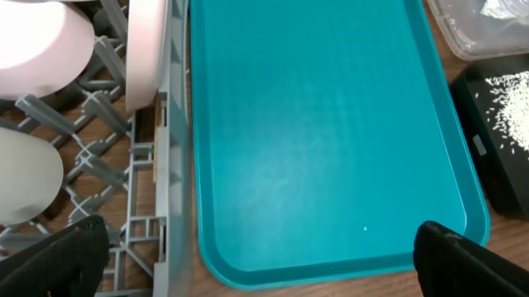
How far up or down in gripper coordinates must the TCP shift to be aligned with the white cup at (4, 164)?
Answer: 5.2 centimeters down.
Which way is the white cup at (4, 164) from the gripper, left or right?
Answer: Left.
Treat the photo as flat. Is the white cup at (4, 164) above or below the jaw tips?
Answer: Above.
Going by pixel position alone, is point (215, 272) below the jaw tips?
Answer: Yes.
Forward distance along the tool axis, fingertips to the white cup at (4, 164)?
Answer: 11.3 centimeters.
